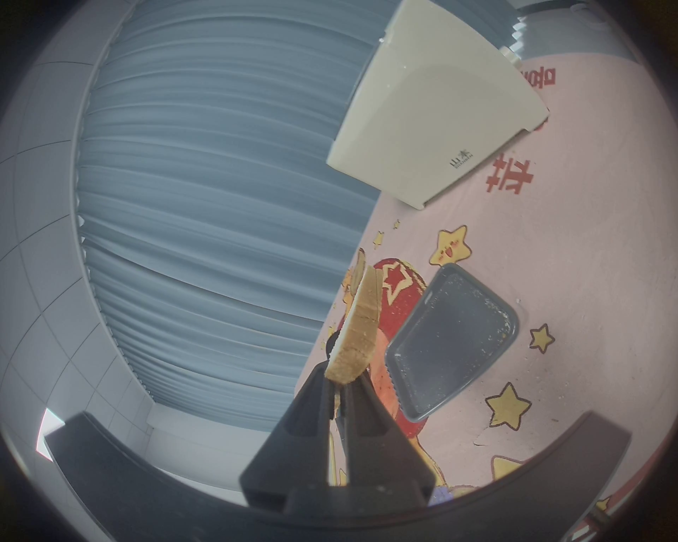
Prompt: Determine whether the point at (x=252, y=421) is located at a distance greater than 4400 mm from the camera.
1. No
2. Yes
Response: 1

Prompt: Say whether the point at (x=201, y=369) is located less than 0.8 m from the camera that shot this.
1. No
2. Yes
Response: 1

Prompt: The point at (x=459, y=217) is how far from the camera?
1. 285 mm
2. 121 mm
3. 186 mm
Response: 3

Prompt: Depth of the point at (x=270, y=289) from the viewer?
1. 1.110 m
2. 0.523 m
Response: 1

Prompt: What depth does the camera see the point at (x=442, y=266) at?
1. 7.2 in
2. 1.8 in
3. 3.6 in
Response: 1

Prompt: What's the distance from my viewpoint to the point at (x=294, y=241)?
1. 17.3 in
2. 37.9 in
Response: 2

